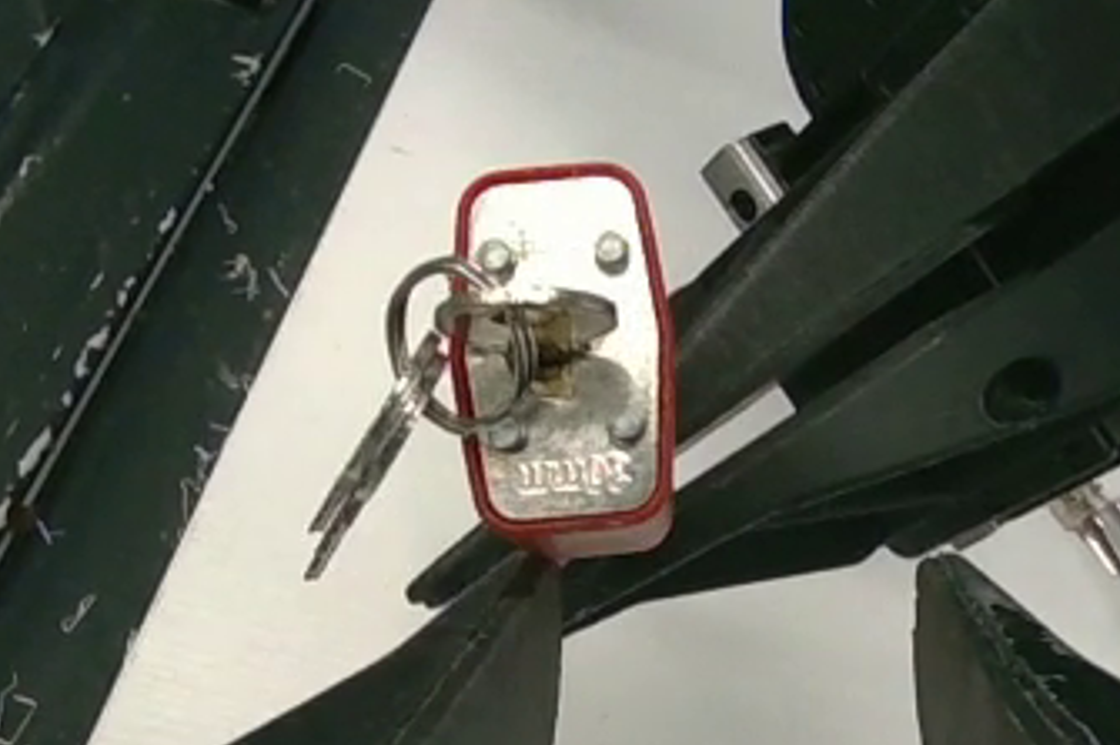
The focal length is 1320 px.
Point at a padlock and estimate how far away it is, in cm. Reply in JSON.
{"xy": [576, 476], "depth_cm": 12.3}
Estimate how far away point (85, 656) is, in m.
0.36
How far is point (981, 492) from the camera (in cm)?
20.4
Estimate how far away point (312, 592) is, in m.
0.38
